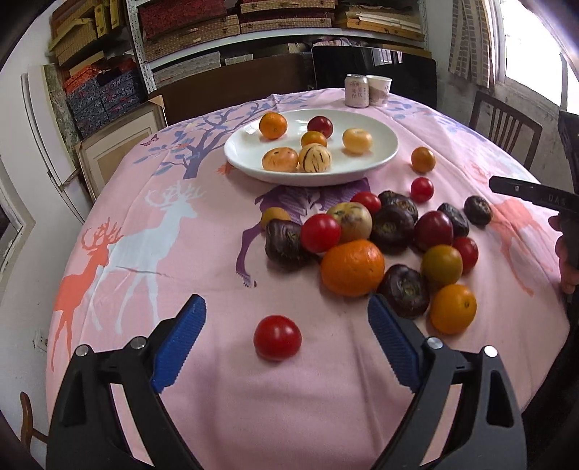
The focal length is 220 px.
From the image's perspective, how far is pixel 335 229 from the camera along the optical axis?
0.526ft

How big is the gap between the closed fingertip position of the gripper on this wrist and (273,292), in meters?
0.044

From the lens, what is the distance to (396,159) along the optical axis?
0.949 ft

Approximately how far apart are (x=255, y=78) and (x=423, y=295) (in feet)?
4.215

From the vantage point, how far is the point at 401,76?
1008 millimetres

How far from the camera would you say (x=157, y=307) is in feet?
0.538

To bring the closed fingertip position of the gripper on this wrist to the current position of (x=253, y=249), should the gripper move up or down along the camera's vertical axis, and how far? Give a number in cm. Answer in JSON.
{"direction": "up", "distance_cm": 2.4}

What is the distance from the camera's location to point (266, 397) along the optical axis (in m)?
0.115

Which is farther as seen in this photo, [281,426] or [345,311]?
[345,311]

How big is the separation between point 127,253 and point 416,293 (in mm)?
290

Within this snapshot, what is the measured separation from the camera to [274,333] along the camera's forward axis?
0.124 m

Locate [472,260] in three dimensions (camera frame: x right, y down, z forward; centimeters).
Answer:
(16.2, 1.9, 14.3)

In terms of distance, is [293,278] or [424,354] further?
[293,278]

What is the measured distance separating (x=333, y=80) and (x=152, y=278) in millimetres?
2977

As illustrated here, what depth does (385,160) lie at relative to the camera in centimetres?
22.3

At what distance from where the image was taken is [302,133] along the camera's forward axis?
0.365m

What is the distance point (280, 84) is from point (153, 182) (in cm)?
107.4

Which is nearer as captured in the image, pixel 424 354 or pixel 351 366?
pixel 424 354

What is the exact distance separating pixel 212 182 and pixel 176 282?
0.539ft

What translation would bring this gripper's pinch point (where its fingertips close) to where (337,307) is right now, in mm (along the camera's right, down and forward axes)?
(38, 17, 27)

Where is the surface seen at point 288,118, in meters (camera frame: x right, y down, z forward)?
(0.004, -0.229, 0.381)

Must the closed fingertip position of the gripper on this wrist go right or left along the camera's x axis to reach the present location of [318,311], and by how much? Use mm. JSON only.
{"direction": "right", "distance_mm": 24}

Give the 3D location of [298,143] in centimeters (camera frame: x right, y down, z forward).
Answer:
(2.0, -15.3, 33.8)

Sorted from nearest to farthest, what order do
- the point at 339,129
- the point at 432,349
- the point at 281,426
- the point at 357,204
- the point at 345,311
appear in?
the point at 432,349
the point at 281,426
the point at 345,311
the point at 357,204
the point at 339,129

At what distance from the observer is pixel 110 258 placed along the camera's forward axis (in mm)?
208

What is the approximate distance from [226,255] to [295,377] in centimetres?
12.5

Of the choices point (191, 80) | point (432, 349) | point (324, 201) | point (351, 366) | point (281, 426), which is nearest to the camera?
point (432, 349)
